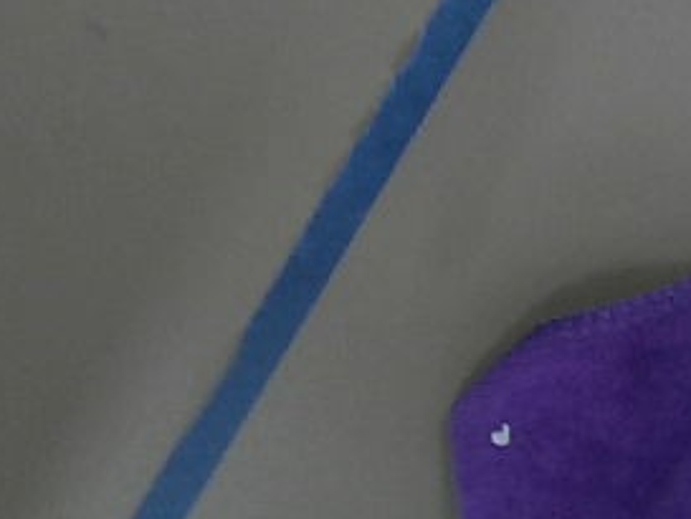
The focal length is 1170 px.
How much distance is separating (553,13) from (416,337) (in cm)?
7.7

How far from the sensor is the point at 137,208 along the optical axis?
0.834 feet

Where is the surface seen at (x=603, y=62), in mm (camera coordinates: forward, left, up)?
(249, -56, 43)

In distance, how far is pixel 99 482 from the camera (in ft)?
0.866

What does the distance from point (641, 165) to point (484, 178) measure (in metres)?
0.035

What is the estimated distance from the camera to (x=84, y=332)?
259 mm

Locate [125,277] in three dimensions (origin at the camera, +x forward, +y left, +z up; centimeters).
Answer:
(25.7, 4.6, -0.3)

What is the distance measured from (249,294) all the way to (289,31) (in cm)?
5.7

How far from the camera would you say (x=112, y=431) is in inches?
10.32

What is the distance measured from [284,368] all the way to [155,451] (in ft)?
0.106

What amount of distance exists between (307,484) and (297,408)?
0.017 m

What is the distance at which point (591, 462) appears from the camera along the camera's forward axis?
0.826 ft

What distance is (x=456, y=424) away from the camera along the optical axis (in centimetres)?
25.4

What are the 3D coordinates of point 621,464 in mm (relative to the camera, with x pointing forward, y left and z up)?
(251, -60, -45)

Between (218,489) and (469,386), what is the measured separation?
0.192 ft

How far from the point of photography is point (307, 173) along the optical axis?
0.253m

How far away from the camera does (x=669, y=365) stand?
0.822 feet

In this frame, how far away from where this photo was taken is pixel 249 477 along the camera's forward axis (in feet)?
0.867
